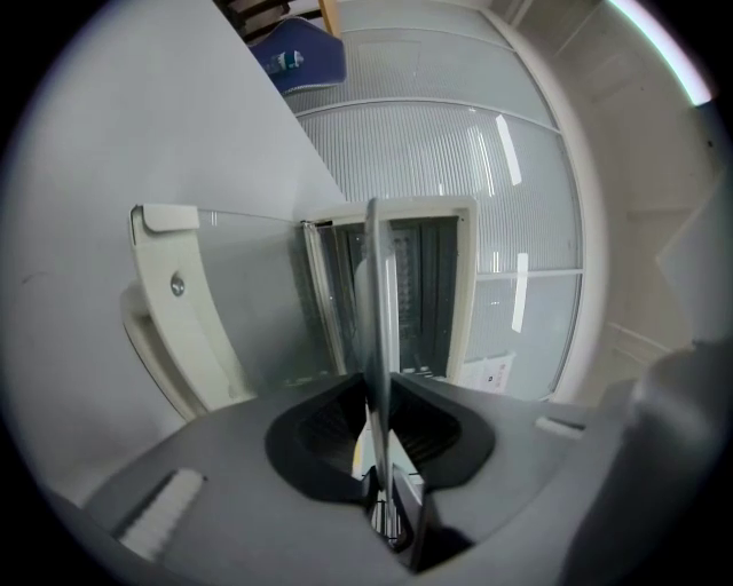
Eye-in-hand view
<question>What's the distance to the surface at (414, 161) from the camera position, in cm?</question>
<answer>74.6 centimeters</answer>
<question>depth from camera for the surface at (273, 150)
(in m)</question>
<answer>0.166 meters</answer>
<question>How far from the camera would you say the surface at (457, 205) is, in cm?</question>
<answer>20.7 centimeters</answer>
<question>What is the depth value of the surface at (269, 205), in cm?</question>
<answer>17.3 centimeters</answer>
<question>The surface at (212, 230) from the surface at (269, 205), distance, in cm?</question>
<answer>9.2 centimeters</answer>
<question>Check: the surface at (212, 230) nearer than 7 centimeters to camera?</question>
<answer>no</answer>
